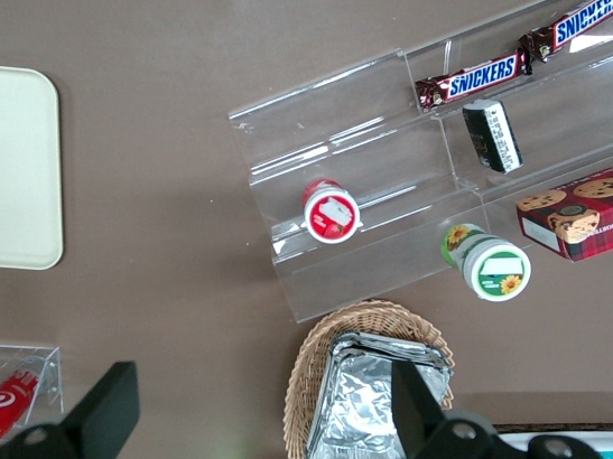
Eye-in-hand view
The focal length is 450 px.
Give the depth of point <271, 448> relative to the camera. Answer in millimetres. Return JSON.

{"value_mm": 697}

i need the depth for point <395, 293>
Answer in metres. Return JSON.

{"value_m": 0.634}

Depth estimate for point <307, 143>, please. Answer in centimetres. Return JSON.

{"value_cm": 56.5}

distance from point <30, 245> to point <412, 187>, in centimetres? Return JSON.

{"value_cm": 51.6}

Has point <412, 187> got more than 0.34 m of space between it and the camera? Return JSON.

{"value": true}

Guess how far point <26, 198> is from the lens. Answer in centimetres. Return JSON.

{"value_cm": 57.5}

